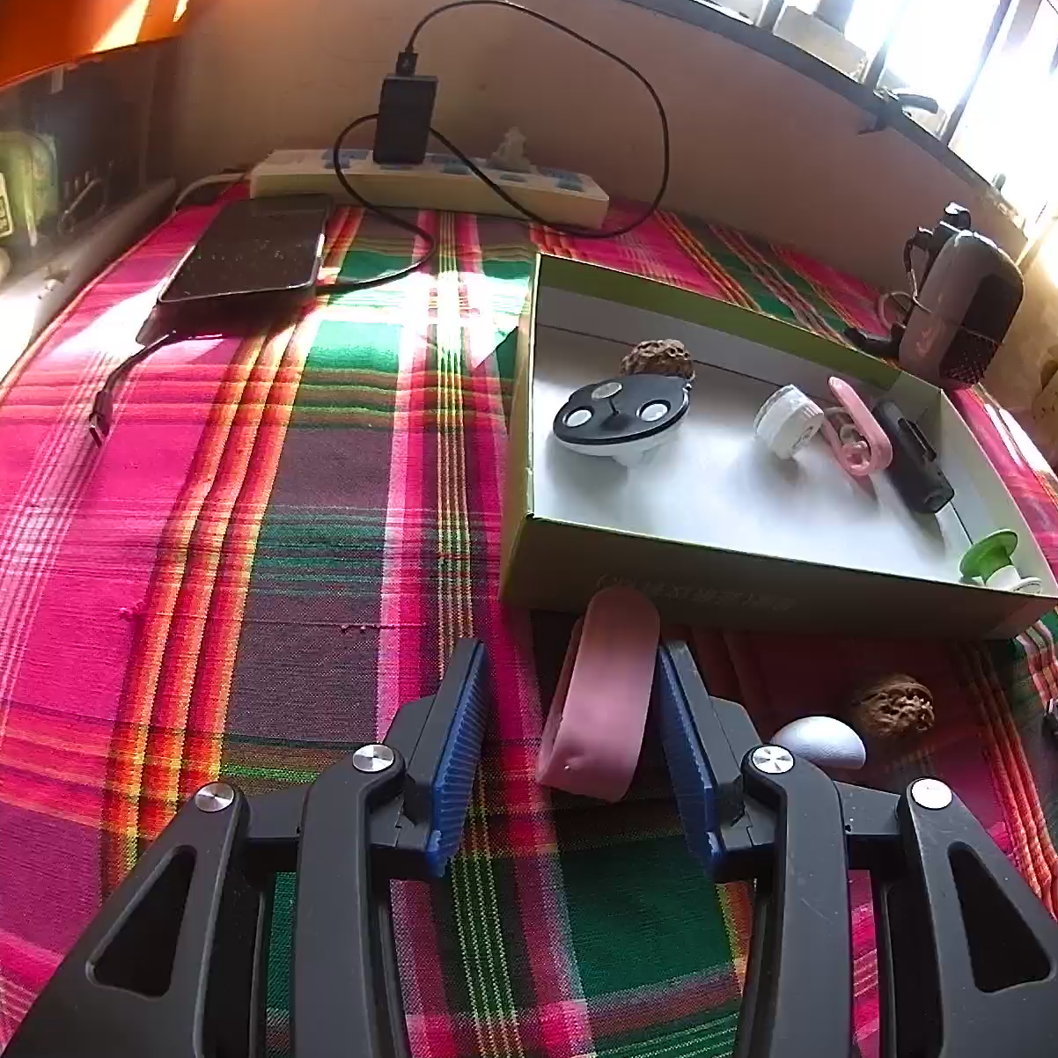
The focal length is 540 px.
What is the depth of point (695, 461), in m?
0.199
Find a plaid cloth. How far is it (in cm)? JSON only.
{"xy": [230, 589], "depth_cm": 12.1}
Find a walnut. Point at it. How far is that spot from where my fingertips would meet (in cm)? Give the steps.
Where the fingertips would meet: at (569, 659), depth ≈ 13.1 cm
Walnut: at (665, 355), depth ≈ 19.0 cm
Ahead = object depth − fingertip depth = 19.0 − 13.1 = 5.9 cm
Right of the fingertips ≈ 3.5 cm
Down from the fingertips ≈ -9.4 cm
Total distance = √(ahead² + right² + down²) = √(5.9² + 3.5² + (-9.4)²) = 11.6 cm
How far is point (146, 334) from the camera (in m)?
0.168
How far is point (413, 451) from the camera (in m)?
0.169
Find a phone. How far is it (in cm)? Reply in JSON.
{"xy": [260, 243], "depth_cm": 21.6}
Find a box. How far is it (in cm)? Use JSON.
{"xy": [685, 521], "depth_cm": 17.8}
